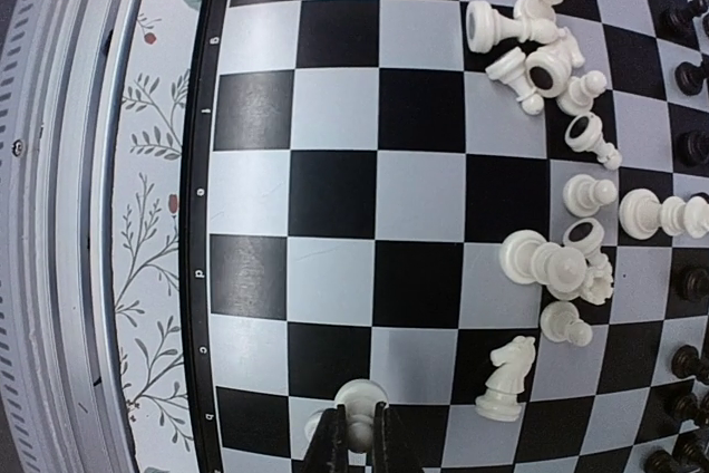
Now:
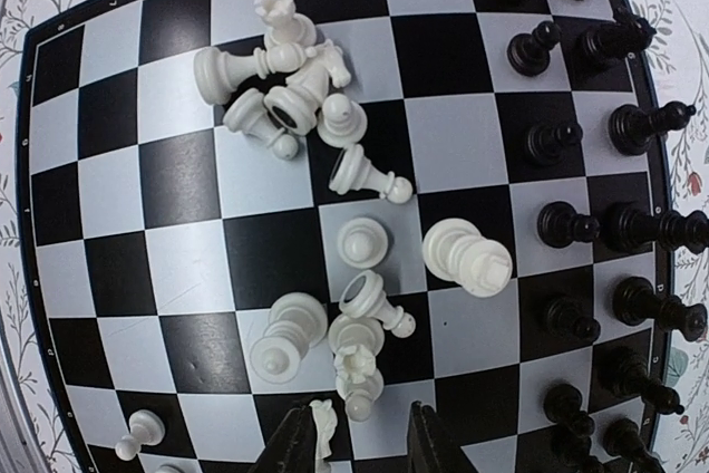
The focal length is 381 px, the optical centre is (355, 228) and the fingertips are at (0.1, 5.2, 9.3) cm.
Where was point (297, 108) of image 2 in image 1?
[562, 74]
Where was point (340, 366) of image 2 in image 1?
[589, 287]
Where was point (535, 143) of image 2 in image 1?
[694, 145]
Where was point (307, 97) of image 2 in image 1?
[566, 67]
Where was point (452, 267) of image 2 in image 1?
[665, 219]
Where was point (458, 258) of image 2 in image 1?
[674, 211]
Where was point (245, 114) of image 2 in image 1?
[513, 67]
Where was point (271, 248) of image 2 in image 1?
[506, 187]
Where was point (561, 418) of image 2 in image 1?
[688, 371]
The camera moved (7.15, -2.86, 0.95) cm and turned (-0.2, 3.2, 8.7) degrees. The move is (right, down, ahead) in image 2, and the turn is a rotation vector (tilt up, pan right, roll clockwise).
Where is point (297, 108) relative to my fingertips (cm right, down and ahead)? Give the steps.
Match in image 1: (562, 74)
Lens distortion: too large to triangulate
Depth ≈ 10.3 cm
Right of the camera ≈ -1.6 cm
Down from the camera ≈ -3.4 cm
Offset = (right, down, depth) - fingertips = (-1.6, -3.4, 10.3) - (0.1, 5.2, 9.3) = (-1.7, -8.6, 1.0) cm
Between the fingers? no
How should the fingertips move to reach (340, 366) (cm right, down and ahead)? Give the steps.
Match in image 1: (589, 287)
Lens distortion: too large to triangulate
Depth ≈ 9.5 cm
Right of the camera ≈ -0.4 cm
Down from the camera ≈ 3.6 cm
Offset = (right, down, depth) - fingertips = (-0.4, 3.6, 9.5) - (0.1, 5.2, 9.3) = (-0.5, -1.6, 0.2) cm
Between the fingers? maybe
